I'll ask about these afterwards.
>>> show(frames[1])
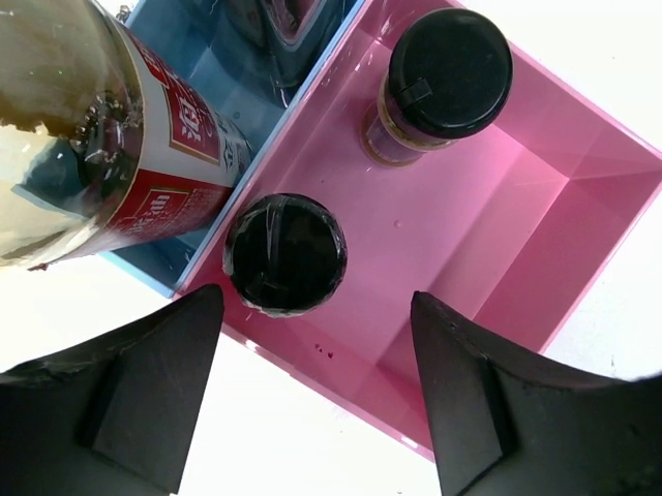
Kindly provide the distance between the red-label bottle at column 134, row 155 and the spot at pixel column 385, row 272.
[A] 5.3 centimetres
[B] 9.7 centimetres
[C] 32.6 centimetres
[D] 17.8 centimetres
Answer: [D]
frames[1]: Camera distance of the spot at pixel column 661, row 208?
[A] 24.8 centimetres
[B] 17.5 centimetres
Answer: [A]
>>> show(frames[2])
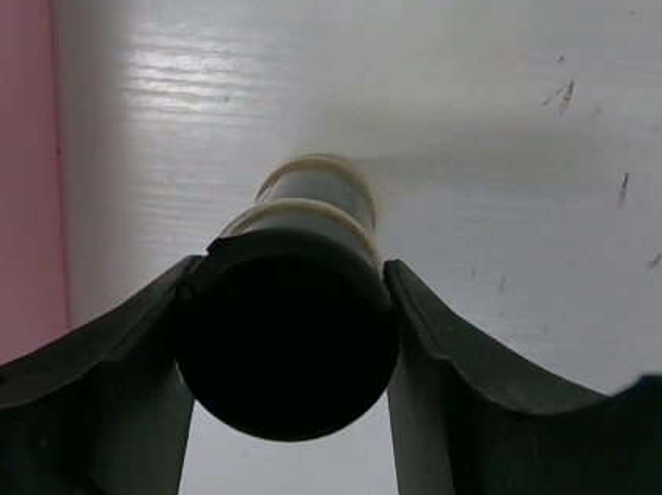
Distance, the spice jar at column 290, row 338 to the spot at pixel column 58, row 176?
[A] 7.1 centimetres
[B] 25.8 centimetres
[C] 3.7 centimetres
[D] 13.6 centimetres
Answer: [D]
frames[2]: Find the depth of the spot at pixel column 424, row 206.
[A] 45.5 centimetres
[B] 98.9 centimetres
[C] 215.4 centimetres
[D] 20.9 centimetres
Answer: [D]
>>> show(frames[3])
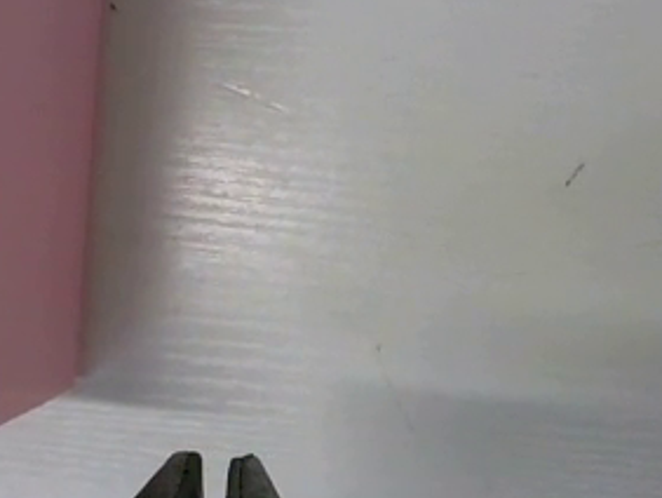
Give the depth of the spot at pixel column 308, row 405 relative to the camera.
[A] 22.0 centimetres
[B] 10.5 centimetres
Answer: [A]
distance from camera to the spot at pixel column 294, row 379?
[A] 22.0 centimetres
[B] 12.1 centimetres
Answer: [A]
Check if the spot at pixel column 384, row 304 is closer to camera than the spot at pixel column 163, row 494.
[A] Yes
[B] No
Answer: [B]
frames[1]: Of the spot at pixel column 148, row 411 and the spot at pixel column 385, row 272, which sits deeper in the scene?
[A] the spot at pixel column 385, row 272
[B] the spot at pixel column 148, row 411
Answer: [A]
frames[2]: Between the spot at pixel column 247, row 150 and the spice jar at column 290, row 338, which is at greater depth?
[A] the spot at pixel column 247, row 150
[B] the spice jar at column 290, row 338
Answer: [A]
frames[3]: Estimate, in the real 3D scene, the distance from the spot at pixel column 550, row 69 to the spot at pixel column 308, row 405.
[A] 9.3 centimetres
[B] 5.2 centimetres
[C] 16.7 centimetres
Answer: [A]
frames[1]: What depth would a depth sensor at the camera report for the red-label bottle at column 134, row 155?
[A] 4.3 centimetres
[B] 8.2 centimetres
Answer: [B]
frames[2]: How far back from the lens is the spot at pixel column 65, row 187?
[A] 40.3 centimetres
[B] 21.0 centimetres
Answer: [B]
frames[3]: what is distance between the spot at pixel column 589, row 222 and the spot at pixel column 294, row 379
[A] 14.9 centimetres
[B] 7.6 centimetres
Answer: [B]
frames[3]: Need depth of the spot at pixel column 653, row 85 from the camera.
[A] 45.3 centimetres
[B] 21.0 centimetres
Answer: [B]
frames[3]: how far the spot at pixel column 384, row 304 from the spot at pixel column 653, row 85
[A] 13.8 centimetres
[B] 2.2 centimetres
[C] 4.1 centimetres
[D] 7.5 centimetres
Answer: [D]
